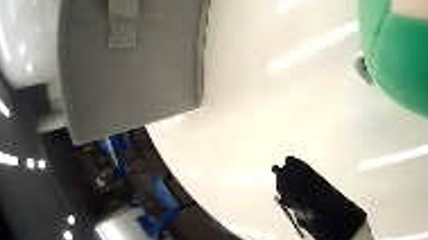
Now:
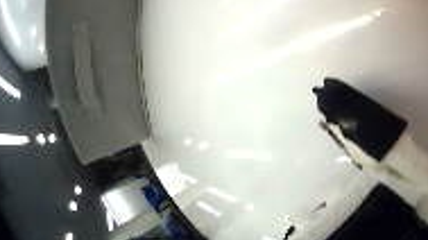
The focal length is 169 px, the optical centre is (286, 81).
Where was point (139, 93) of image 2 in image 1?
[199, 27]
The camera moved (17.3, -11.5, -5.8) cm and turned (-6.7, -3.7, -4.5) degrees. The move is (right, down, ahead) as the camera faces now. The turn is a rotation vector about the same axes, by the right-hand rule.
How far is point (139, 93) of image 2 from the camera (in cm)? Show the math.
Match in image 1: (199, 27)
Lens distortion: too large to triangulate
Estimated depth ≈ 23.9 cm
